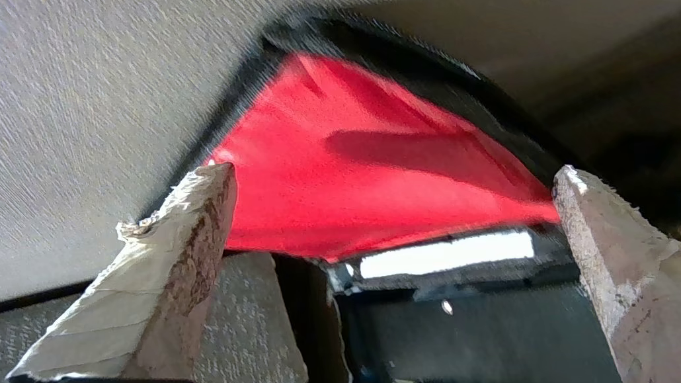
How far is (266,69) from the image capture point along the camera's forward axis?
14.8 cm

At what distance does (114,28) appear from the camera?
0.357ft

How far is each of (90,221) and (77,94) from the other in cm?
17.3

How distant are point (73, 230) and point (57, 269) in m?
0.14

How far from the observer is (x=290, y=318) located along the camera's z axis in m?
0.71

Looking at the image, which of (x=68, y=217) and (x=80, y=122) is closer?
(x=80, y=122)

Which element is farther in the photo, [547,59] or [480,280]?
[480,280]

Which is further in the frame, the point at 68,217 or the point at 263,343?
the point at 263,343

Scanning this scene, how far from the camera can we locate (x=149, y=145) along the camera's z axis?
186 mm

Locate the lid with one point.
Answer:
(365, 155)

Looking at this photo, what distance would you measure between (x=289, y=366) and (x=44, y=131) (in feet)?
1.94

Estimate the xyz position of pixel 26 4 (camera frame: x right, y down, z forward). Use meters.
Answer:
(-0.068, -0.041, 0.097)

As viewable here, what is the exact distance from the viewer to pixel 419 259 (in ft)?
0.91

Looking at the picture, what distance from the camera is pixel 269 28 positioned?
0.13 meters

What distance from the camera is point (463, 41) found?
164 millimetres

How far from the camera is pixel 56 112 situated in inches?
5.57

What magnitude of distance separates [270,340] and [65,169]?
0.53 meters

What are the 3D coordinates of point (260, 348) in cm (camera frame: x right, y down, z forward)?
(-12.1, 24.1, 65.2)
